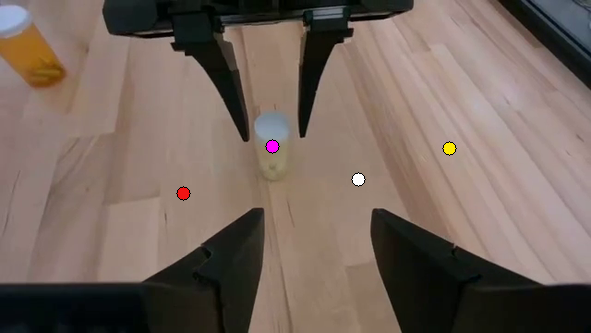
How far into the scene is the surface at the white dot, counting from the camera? The camera is separated from the surface at the white dot by 27.3 cm.
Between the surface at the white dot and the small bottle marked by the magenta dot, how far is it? The actual distance between the small bottle marked by the magenta dot and the surface at the white dot is close to 9.1 cm.
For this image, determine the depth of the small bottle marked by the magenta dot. In camera coordinates, the small bottle marked by the magenta dot has a depth of 22.9 cm.
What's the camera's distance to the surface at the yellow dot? From the viewpoint of this photo, the surface at the yellow dot is 29.7 cm away.
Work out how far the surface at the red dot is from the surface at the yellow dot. The direct distance between the surface at the red dot and the surface at the yellow dot works out to 25.7 cm.
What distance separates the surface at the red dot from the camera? In this image, the depth of the surface at the red dot is roughly 25.9 cm.
